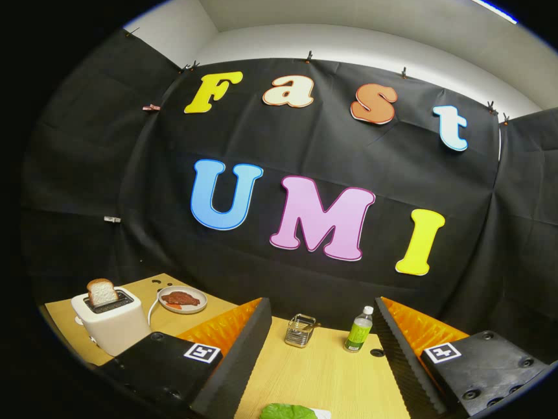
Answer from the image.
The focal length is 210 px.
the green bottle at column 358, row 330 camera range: 51 centimeters.
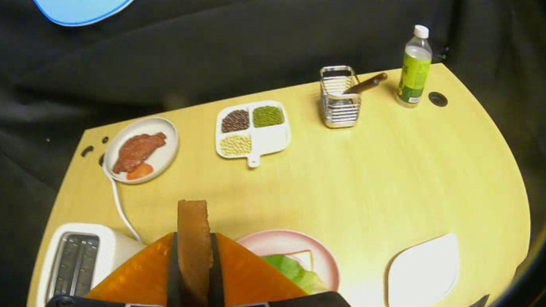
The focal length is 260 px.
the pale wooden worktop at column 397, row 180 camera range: 45 centimeters.
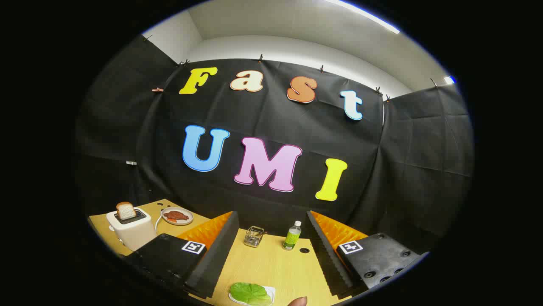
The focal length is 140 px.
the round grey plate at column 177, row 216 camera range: 60 centimeters.
